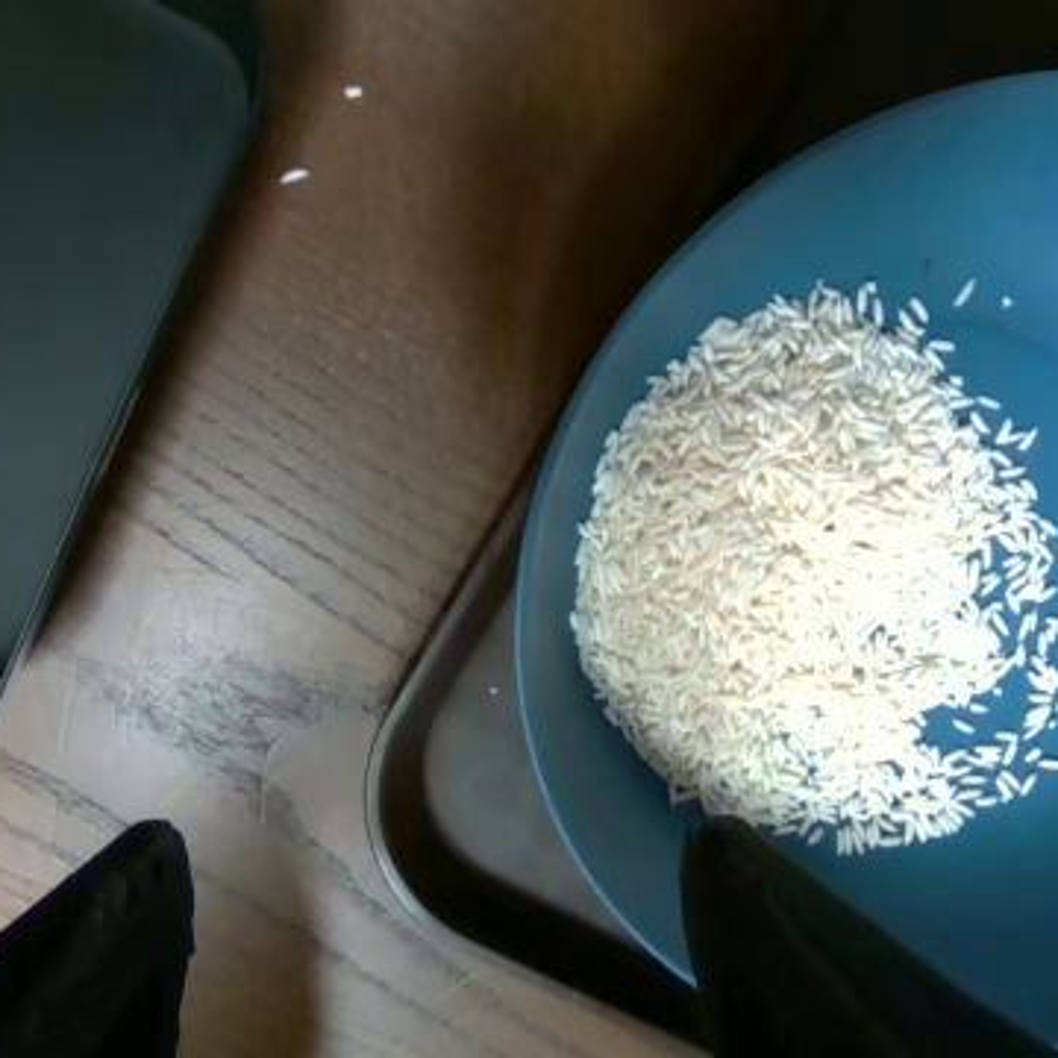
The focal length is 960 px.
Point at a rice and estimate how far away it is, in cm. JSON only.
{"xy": [789, 621], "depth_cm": 22.6}
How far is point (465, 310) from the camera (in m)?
0.219
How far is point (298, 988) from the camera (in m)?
0.258
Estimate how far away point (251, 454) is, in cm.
22.6
